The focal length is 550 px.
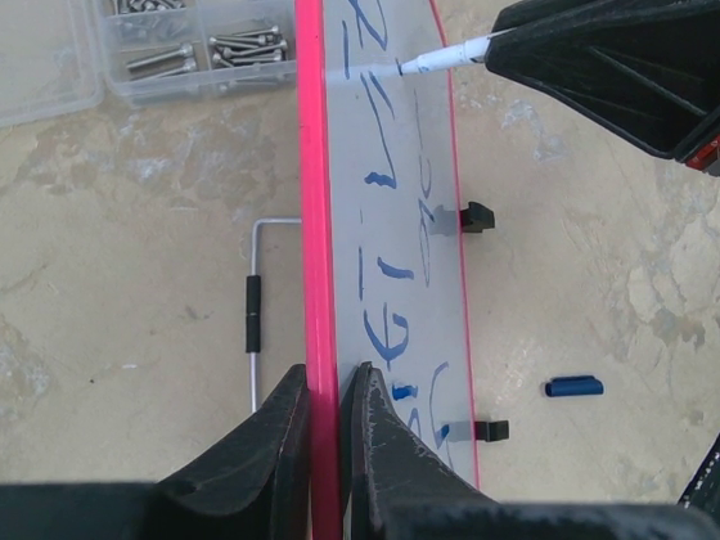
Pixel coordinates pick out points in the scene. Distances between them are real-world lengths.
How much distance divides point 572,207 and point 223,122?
27.5cm

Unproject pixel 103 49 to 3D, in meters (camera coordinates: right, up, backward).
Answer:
(-0.173, 0.149, -0.376)

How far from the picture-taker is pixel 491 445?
394 millimetres

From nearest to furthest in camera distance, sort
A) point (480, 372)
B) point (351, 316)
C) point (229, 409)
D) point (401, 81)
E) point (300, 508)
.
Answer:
point (300, 508), point (351, 316), point (401, 81), point (229, 409), point (480, 372)

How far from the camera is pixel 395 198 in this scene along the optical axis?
0.202m

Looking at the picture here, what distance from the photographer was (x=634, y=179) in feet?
1.462

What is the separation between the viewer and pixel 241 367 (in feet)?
1.243

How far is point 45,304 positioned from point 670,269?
46.5 centimetres

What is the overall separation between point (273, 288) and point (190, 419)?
0.342ft

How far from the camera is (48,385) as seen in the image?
360 mm

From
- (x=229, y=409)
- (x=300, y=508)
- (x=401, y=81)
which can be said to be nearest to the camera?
(x=300, y=508)

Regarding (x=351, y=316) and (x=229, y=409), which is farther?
(x=229, y=409)

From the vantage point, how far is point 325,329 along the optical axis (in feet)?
0.405

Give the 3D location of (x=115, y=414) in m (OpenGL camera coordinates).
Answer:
(-0.162, -0.096, -0.363)

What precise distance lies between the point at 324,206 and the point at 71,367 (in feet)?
1.014

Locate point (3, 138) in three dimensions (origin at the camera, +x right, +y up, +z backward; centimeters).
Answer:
(-24.6, 9.0, -38.2)

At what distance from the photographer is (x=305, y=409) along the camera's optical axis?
113 mm

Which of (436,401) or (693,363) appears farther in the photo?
(693,363)

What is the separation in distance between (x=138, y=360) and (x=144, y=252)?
7.4 cm

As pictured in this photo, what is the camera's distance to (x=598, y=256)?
0.430 meters

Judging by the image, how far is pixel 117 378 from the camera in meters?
0.367

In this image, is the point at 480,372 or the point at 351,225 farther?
the point at 480,372

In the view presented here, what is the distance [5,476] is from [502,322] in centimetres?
35.1
